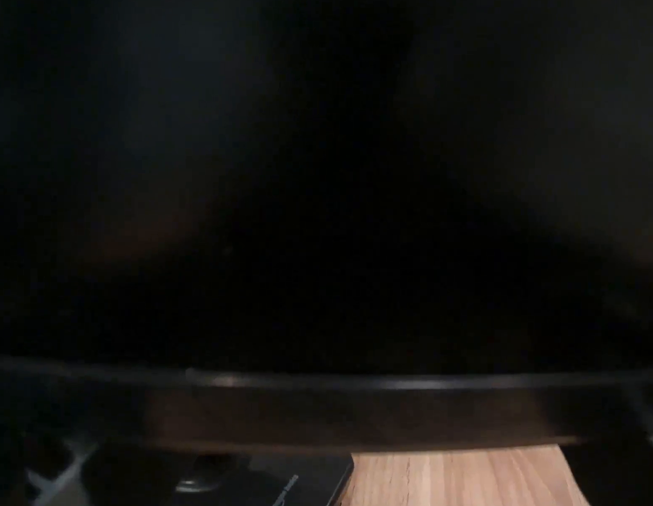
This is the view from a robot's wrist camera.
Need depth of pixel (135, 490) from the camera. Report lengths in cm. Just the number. 7.0
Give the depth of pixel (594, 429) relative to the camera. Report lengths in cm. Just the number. 5.3
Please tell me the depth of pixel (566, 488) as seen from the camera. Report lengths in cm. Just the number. 24.0
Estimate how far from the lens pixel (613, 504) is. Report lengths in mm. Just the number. 62
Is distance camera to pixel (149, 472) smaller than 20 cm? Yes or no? Yes.
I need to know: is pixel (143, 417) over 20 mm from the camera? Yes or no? Yes.
